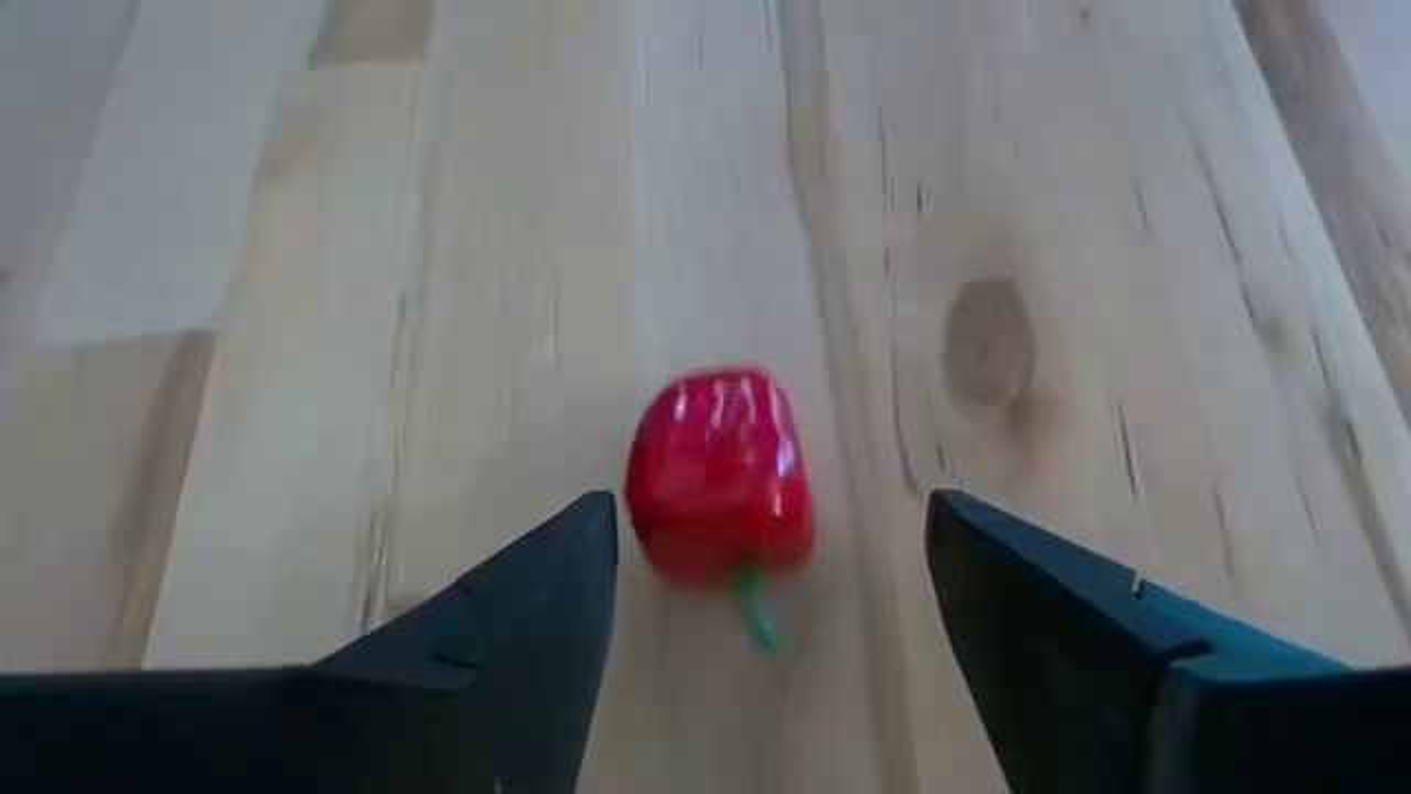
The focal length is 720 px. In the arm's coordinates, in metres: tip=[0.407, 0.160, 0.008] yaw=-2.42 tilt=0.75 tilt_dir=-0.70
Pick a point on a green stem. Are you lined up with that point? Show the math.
Green stem: pixel (746, 576)
Going straight down, the gripper lands at: (787, 521)
Offset right in the picture ≈ -0.007 m
Offset up in the picture ≈ -0.008 m
Picture right, in the arm's axes = (cos(yaw), sin(yaw)) = (cos(-2.42), sin(-2.42)) = (-0.751, -0.661)
Picture up, in the arm's axes = (-sin(yaw), cos(yaw)) = (0.661, -0.751)
Move = offset right × picture right + offset up × picture up = -0.007 × (-0.751, -0.661) + (-0.008) × (0.661, -0.751) = (0.000, 0.011) m
Goal = tip + move = (0.407, 0.160) + (0.000, 0.011) = (0.407, 0.171) m
Length of the move = √(0.000² + 0.011²) = 0.011 m
Lined up (within 0.02 m)? 0.011 < 0.02, so yes
